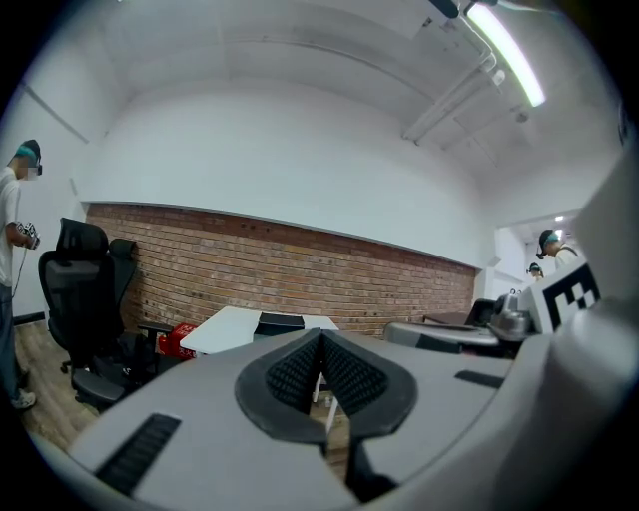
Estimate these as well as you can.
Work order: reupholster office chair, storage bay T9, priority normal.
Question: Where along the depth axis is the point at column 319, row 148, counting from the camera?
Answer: 1.129 m.

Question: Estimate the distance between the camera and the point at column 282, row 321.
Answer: 0.755 m.

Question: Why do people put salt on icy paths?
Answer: Salt lowers the freezing point of water, which helps the ice melt.

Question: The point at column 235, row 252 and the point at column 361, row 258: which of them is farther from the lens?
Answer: The point at column 361, row 258.

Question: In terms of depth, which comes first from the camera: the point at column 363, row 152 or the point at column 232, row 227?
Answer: The point at column 232, row 227.

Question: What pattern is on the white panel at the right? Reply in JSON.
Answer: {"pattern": "black and white squares, like a fiducial marker"}

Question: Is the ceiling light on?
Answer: Yes, it's glowing bright white.

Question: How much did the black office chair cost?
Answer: Can't tell from the photo.

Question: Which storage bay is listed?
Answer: Bay T9.

